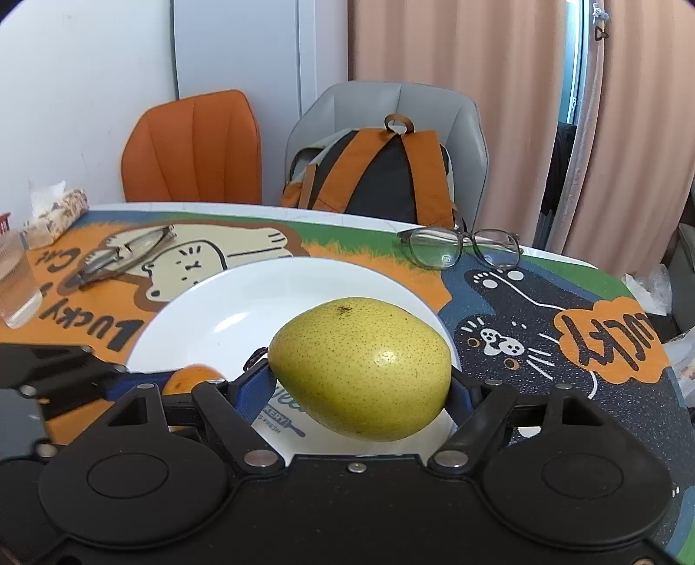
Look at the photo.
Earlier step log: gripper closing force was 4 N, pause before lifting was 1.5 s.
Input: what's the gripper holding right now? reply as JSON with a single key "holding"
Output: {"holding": "pear"}
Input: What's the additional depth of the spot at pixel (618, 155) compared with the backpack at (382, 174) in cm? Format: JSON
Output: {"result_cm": 40}
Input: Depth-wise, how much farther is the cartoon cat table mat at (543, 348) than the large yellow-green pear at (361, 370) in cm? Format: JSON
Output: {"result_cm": 13}
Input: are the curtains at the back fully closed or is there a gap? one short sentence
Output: There is a gap between the curtains.
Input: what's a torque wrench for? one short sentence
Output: It tightens a fastener to a set torque.
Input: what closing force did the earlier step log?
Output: 4 N
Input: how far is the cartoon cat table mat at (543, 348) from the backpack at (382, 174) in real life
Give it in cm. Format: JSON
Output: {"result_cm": 47}
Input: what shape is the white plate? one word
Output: Round
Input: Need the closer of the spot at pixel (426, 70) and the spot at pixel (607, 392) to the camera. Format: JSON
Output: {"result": "spot at pixel (607, 392)"}
